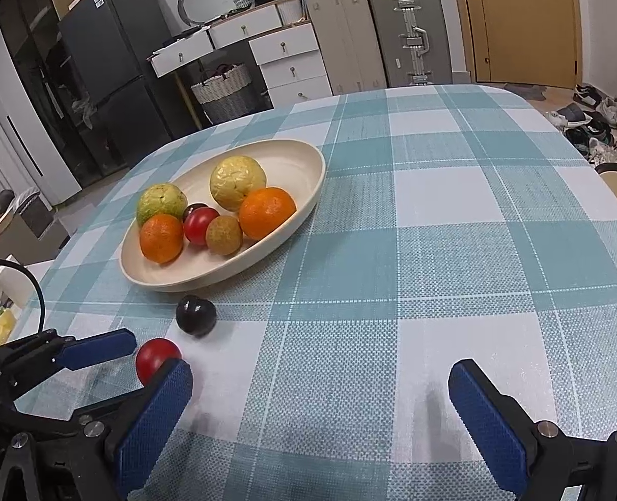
Seen from the camera, of the spot at pixel (572, 303) and the spot at pixel (543, 439) the further one is the spot at pixel (572, 303).
Seen from the camera, of the spot at pixel (370, 69) and the spot at pixel (183, 182) the further one is the spot at pixel (370, 69).
Seen from the camera, of the spot at pixel (507, 231) and the spot at pixel (216, 495) the further one is the spot at pixel (507, 231).
Relative to the camera, the spot at pixel (458, 347) sits at a depth of 13 cm.
The real-world distance between the spot at pixel (216, 495) and the spot at pixel (458, 347) is approximately 14 cm.
